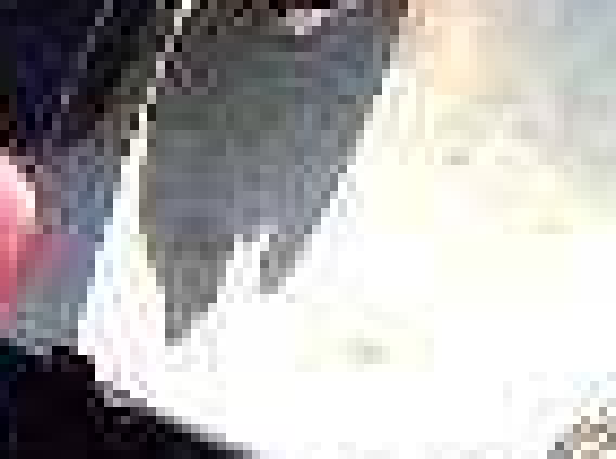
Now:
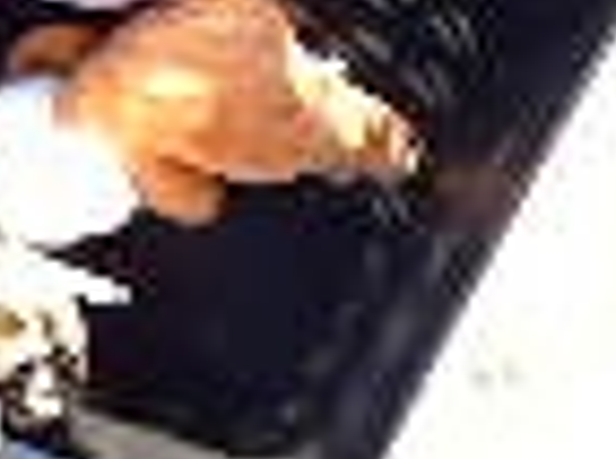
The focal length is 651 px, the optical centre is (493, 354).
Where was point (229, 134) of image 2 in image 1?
out of view
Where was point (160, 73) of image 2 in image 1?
out of view
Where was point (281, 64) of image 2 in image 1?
out of view
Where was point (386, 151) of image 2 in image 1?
out of view
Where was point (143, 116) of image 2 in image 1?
out of view
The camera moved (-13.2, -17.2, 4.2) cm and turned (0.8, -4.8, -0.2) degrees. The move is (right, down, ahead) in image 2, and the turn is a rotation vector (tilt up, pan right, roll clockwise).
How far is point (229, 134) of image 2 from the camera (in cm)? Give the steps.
Match in image 1: out of view, so can't triangulate
Estimated depth ~ 23.4 cm
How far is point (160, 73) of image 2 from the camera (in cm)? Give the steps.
Match in image 1: out of view, so can't triangulate
Estimated depth ~ 21.4 cm
